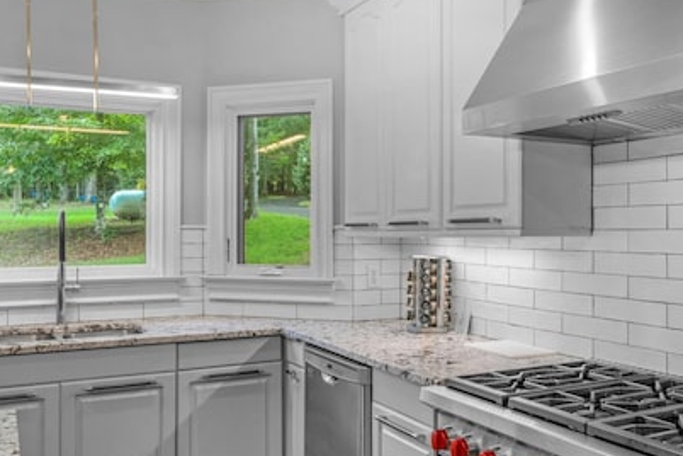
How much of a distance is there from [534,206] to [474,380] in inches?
25.8

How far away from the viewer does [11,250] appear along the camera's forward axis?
3824mm

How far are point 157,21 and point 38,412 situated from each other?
2142 millimetres

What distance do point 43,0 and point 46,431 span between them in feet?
7.08

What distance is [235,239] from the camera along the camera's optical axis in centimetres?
406

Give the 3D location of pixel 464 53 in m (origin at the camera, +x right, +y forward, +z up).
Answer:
(0.47, 2.72, 0.66)

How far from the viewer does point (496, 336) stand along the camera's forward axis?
3.08m

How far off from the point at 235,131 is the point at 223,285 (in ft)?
2.82

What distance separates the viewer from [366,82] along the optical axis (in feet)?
11.3

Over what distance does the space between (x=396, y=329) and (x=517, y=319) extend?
68cm

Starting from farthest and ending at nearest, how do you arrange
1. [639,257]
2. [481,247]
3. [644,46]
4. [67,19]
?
[67,19], [481,247], [639,257], [644,46]

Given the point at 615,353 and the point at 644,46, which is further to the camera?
the point at 615,353

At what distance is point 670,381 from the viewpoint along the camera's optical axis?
7.15 ft

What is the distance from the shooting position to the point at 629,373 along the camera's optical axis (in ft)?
7.65

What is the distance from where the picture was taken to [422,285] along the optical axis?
3.26 metres

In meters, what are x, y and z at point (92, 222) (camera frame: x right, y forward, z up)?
(-1.35, 3.99, 0.03)

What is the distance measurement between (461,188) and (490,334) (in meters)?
0.75

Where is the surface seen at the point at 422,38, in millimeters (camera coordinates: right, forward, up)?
(339, 2988, 791)

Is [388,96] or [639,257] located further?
[388,96]

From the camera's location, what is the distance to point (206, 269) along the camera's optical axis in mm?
4059

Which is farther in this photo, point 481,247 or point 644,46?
point 481,247

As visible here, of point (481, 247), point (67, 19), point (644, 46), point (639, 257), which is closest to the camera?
point (644, 46)

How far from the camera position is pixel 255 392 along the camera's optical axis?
11.4ft
